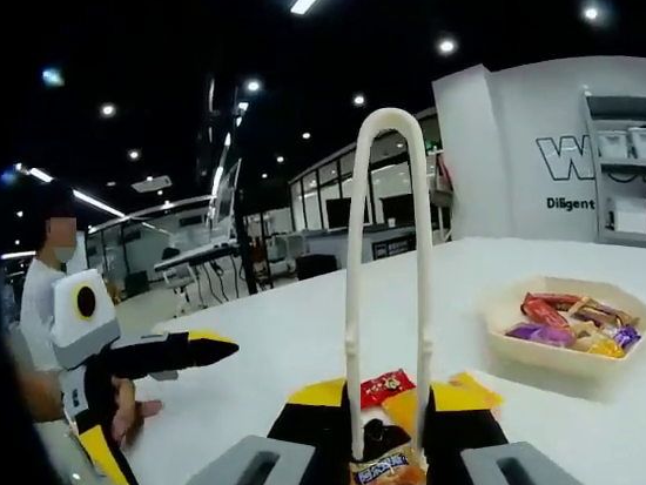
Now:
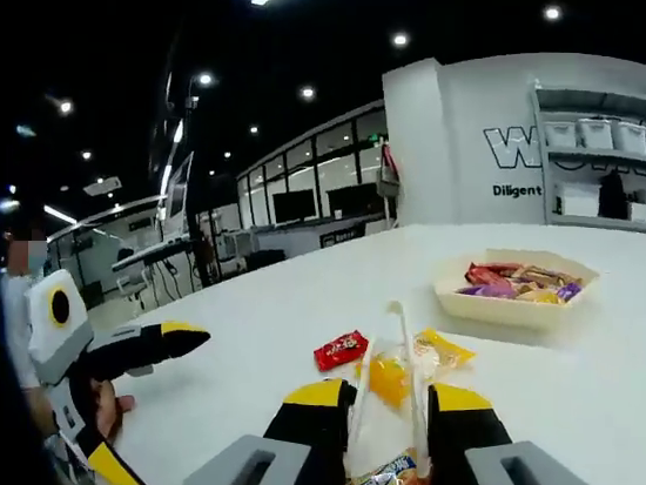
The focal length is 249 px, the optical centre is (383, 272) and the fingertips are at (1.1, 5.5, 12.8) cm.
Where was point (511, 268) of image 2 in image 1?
[568, 301]
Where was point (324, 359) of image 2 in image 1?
[364, 398]
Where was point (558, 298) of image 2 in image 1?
[615, 345]
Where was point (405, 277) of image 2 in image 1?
[455, 299]
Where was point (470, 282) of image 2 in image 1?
[525, 316]
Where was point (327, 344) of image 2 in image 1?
[367, 381]
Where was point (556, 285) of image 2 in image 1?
[613, 326]
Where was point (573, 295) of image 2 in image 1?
[631, 342]
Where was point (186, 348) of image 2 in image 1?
[212, 357]
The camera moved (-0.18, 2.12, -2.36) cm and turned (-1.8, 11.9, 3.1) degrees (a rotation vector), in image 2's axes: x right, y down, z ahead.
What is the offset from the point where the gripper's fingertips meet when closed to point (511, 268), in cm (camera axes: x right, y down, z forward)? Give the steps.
In image 1: (568, 301)
Lens distortion: too large to triangulate
Estimated depth ≈ 30.5 cm
Right of the camera ≈ 17.3 cm
Down from the camera ≈ -0.5 cm
Offset = (right, down, depth) − fingertips = (17.3, -0.5, 30.5) − (1.1, 5.5, 12.8) = (16.2, -6.0, 17.7) cm
Between the fingers? no
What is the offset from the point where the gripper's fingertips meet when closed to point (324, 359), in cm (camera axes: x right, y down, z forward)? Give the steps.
In image 1: (364, 398)
Lens distortion: too large to triangulate
Estimated depth ≈ 18.2 cm
Right of the camera ≈ -4.6 cm
Down from the camera ≈ 6.9 cm
Offset = (right, down, depth) − fingertips = (-4.6, 6.9, 18.2) − (1.1, 5.5, 12.8) = (-5.7, 1.4, 5.4) cm
Between the fingers? no
